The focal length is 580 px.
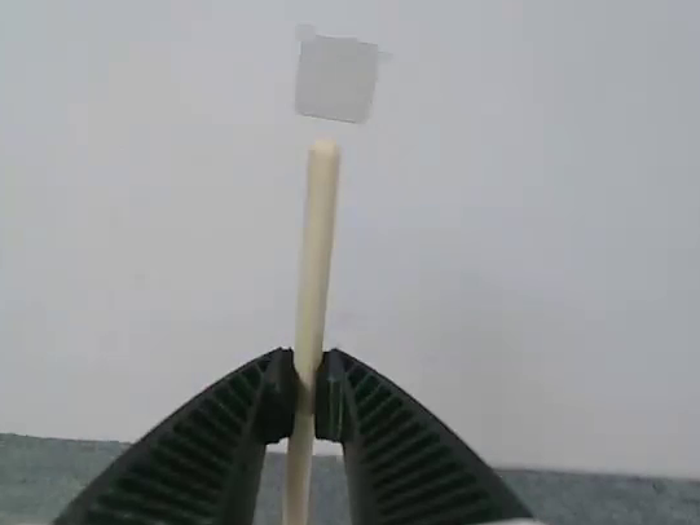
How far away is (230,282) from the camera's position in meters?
0.529

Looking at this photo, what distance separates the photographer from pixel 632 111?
0.456 meters

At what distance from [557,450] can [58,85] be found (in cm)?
57.6

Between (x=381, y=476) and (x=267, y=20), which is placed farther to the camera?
(x=267, y=20)

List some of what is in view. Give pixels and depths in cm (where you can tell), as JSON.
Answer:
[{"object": "white wall", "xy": [569, 197], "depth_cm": 49.1}, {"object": "single chopstick", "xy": [315, 248]}]

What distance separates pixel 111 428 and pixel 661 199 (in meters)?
0.563

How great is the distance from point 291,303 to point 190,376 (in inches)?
5.15

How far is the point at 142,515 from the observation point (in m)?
0.080

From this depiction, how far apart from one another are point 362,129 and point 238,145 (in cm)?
10.1

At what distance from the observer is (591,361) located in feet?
1.857

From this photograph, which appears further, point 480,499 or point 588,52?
point 588,52

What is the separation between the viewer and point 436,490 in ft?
0.285

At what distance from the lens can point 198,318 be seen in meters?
0.545

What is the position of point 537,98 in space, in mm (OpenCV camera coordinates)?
(145, -127, 451)

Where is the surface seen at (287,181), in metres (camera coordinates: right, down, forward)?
(-0.052, -0.067, 0.484)

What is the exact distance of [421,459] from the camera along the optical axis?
9.3 centimetres

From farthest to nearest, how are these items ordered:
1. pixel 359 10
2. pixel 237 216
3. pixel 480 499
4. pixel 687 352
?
pixel 687 352 > pixel 237 216 > pixel 359 10 > pixel 480 499

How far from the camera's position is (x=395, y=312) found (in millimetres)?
543
